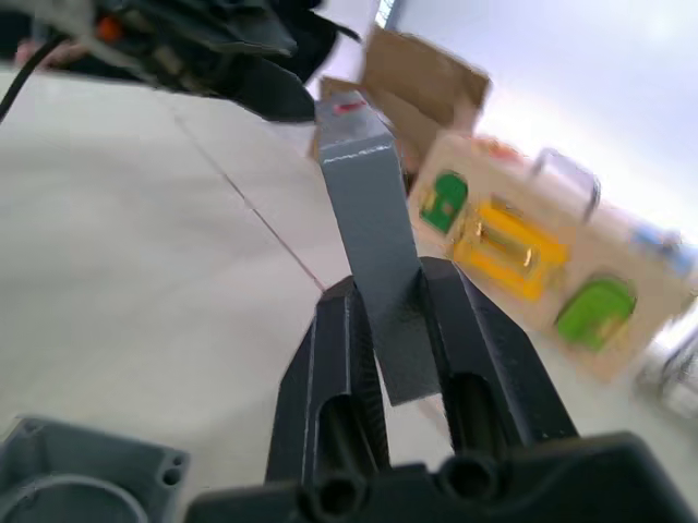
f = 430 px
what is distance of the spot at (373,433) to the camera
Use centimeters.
6.7
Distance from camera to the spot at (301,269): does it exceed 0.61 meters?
nope
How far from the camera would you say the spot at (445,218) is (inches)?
18.2
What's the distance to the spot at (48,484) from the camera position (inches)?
6.0
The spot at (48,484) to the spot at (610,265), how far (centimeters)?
42.1
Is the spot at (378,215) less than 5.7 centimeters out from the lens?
nope
